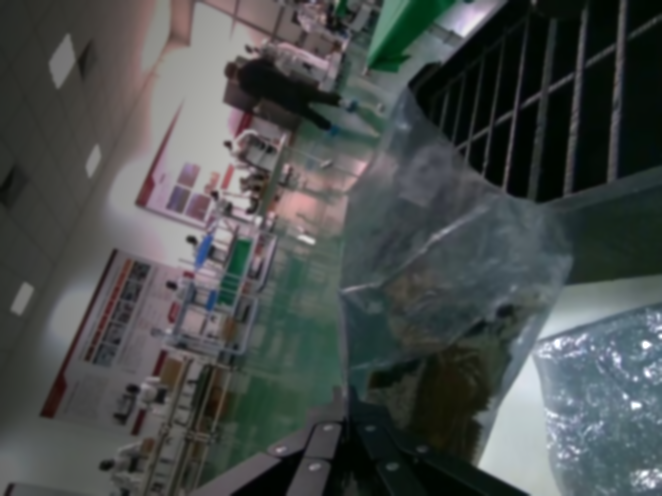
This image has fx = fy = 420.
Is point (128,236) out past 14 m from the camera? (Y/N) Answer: N
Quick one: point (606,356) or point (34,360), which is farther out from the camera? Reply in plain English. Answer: I'd go with point (34,360).
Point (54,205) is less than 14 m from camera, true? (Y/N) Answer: Y
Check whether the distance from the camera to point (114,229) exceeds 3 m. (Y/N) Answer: Y
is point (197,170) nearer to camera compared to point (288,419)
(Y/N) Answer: N
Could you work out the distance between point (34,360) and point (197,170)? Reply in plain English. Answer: About 3.75 m apart.
